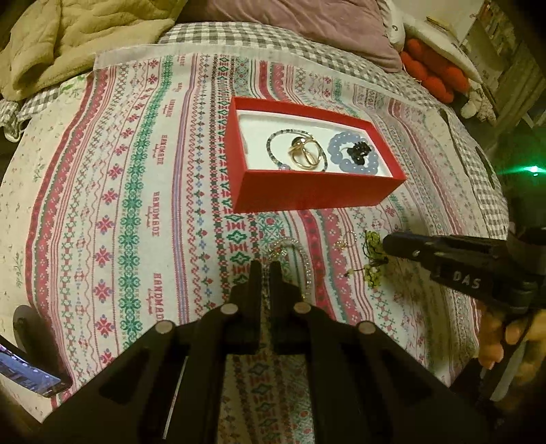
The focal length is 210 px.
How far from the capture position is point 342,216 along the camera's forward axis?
21.0cm

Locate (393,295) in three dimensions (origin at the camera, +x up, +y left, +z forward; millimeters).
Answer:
(-86, -138, 183)

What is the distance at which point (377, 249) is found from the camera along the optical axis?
0.672 ft

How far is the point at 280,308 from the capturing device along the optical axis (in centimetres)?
8.3

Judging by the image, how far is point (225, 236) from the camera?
6.58 inches

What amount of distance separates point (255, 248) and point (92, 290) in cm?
14.4

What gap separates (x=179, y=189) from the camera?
0.174 metres

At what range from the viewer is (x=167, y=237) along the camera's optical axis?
0.155 meters

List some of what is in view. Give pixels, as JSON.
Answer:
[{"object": "clear bracelet", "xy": [300, 254]}]

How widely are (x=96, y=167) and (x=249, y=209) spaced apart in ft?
0.567

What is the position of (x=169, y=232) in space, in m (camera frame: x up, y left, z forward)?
(-0.014, 0.077, 0.157)

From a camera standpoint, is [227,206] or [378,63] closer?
[227,206]

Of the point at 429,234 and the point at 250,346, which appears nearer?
the point at 250,346

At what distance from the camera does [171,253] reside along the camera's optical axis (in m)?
0.152

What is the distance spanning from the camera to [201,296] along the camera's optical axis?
14.5 cm

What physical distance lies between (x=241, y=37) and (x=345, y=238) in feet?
1.307

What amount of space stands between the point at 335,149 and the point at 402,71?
830 mm

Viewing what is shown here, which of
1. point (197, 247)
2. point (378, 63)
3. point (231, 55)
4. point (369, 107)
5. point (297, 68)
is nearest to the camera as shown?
point (197, 247)
